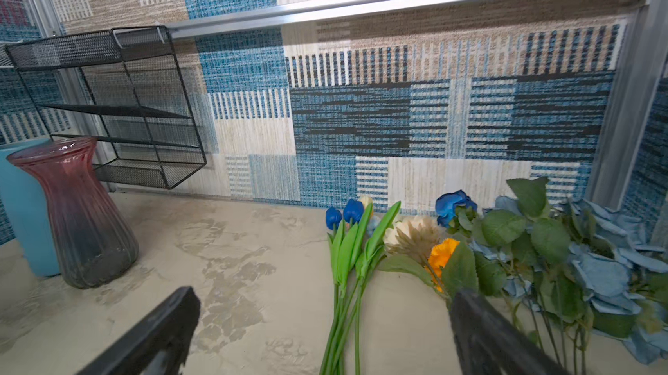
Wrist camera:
To align with the gripper, the tulip stems at pixel <342, 338> must be shifted in the image frame to the left.
The sideways direction that takes the gripper away from the small orange flower at pixel <440, 254> is left.
For the tulip stems at pixel <342, 338> versus the small orange flower at pixel <440, 254> in the camera frame, the vertical direction is down.
